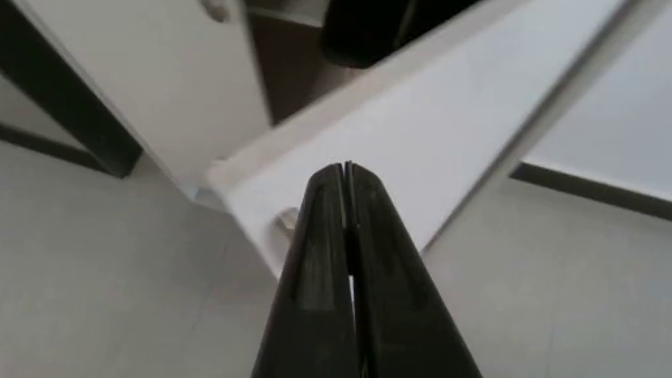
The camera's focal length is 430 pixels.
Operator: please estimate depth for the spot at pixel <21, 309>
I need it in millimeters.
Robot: 902 millimeters
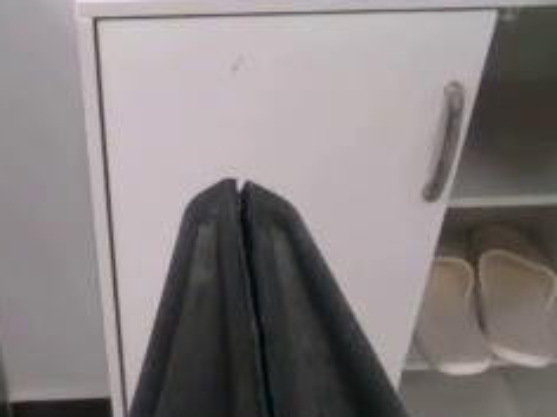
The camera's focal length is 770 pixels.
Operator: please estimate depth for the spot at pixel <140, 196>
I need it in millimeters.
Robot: 529 millimeters
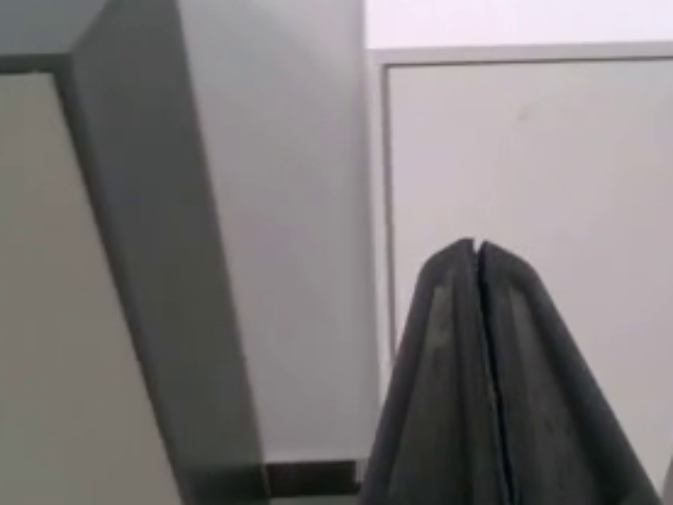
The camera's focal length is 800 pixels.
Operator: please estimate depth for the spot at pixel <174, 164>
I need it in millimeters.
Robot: 694 millimeters
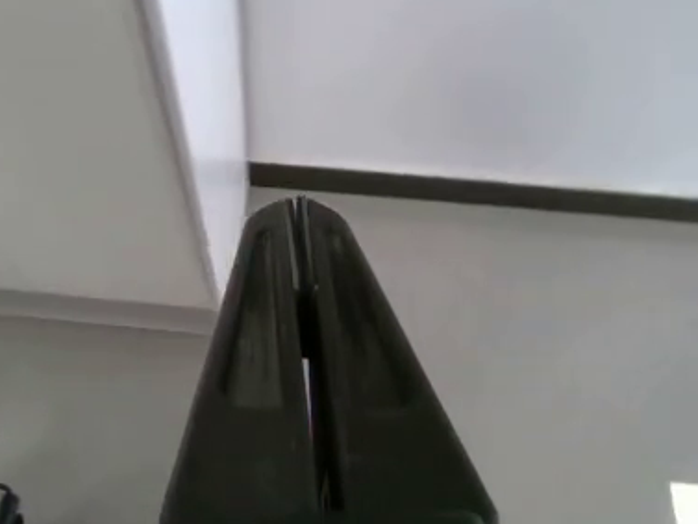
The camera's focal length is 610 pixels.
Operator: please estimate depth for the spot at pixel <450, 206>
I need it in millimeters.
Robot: 1021 millimeters
